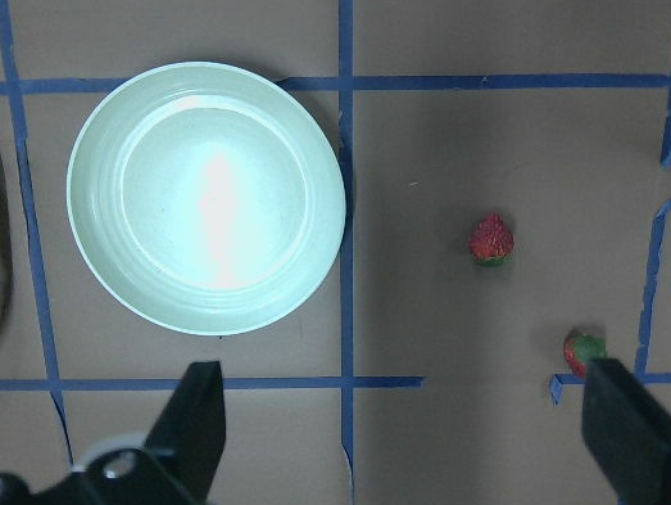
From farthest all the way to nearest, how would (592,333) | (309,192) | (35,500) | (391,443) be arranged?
(391,443)
(592,333)
(309,192)
(35,500)

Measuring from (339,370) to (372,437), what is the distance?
0.07 metres

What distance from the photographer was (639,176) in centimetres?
43.9

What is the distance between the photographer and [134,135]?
43.2 centimetres

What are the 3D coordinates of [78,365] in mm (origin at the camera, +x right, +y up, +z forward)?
(-206, -91, 495)

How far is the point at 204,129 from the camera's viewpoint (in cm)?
43.2

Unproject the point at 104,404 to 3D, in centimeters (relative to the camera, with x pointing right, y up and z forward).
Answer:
(-18.9, -12.4, 50.5)

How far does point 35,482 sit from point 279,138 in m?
0.36

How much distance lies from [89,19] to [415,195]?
262mm

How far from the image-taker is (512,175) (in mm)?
442

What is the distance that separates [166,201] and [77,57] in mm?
117

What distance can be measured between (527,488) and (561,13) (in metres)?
0.39

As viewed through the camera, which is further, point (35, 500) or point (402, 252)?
point (402, 252)

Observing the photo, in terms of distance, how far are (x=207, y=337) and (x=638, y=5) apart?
1.321 ft

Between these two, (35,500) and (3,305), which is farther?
(3,305)

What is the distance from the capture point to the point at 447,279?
46.7 centimetres

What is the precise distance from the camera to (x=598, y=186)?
442mm

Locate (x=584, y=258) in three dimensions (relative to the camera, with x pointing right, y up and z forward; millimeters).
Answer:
(193, -5, 459)

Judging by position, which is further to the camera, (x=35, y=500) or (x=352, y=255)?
(x=352, y=255)

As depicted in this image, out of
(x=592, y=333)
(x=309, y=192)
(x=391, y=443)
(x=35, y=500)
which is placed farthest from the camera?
(x=391, y=443)

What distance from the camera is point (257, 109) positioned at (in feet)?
1.39

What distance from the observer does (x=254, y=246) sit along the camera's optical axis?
1.498 ft

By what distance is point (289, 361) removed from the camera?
1.606 feet
